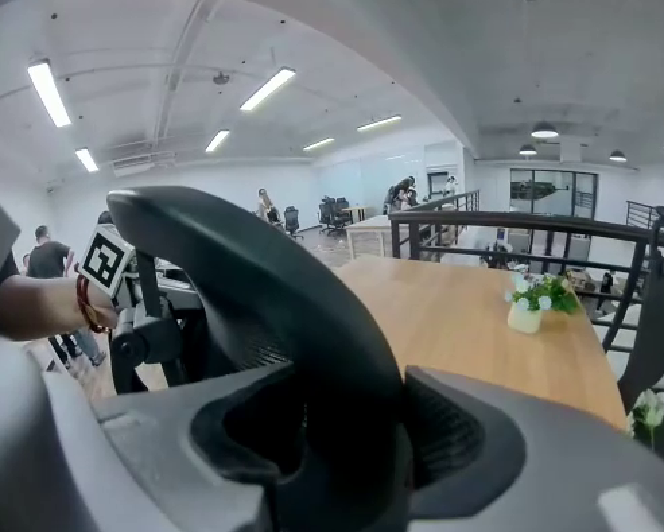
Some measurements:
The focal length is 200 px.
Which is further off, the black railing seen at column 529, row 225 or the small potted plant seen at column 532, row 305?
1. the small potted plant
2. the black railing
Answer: 2. the black railing
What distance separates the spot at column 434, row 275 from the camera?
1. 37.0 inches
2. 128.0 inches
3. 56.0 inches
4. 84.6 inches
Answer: 1. 37.0 inches
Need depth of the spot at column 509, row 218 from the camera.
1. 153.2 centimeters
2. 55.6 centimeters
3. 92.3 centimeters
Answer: 3. 92.3 centimeters
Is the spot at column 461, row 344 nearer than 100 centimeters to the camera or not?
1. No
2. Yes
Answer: 2. Yes
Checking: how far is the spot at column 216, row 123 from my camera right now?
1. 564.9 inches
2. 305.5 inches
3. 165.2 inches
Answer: 3. 165.2 inches
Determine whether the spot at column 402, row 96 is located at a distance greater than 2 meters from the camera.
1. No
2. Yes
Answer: 2. Yes
